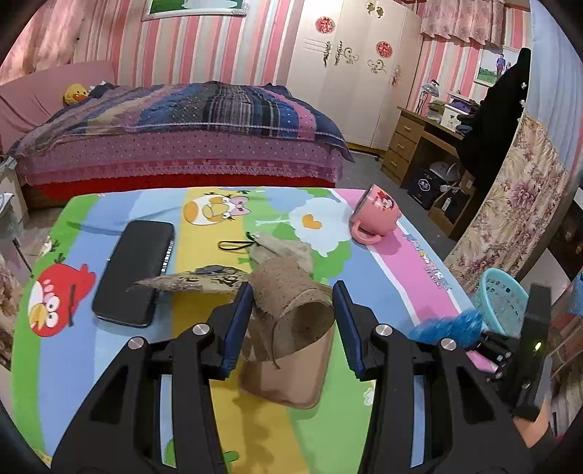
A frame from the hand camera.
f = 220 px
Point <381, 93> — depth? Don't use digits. Seven feet.
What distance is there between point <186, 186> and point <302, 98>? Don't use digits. Six feet.
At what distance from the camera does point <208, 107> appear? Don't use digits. Three feet.
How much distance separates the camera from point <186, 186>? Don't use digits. Three feet.
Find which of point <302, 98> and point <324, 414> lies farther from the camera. Point <302, 98>.
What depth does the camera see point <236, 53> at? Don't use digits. Seven feet.
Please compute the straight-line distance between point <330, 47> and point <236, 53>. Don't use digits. Four feet.
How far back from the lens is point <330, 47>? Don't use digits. Six feet.
